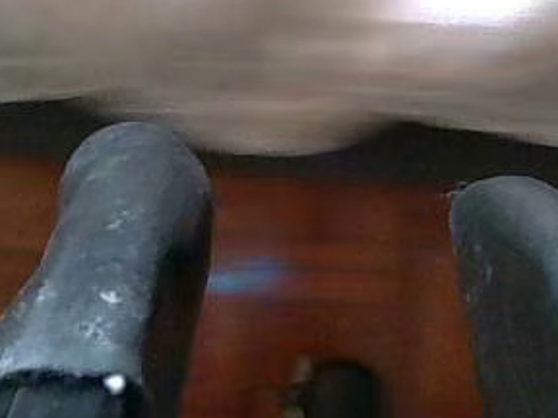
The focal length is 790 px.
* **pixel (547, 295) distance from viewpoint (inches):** 2.9
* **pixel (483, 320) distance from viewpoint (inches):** 3.4
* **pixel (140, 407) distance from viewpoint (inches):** 2.4
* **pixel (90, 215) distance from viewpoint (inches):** 2.9
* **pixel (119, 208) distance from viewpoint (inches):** 2.9
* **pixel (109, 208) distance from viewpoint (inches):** 2.9
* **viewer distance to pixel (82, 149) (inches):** 3.6
